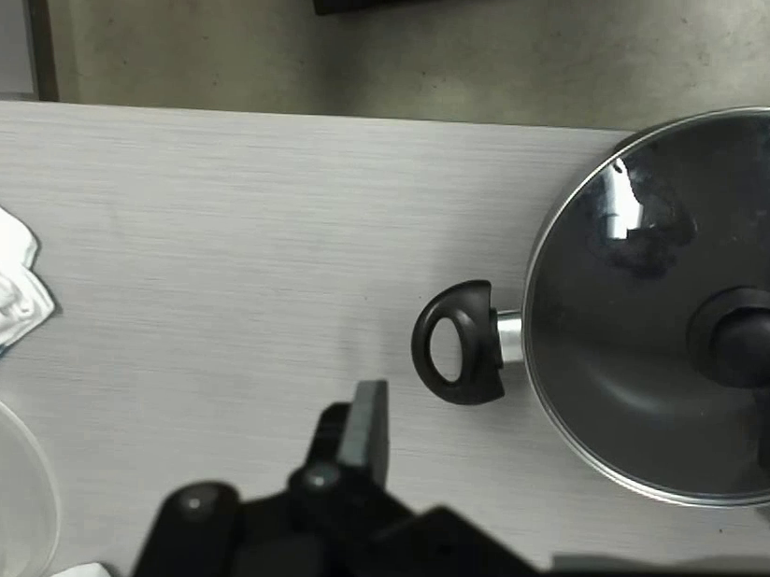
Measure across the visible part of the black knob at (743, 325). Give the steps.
Physical span ≈ 5.5 cm
Edge pixels: (743, 288), (743, 387)
Apparent span = 387 − 288 = 99 px
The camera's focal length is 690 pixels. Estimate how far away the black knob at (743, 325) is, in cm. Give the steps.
Distance = focal length × physical span ÷ apparent span = 690 × 5.5 ÷ 99 = 38.3 cm
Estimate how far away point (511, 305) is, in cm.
53.5
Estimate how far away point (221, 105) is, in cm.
142.3
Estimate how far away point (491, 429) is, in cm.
56.7
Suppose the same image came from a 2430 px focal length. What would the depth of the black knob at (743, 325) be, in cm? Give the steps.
Distance = focal length × physical span ÷ apparent span = 2430 × 5.5 ÷ 99 = 135.0 cm
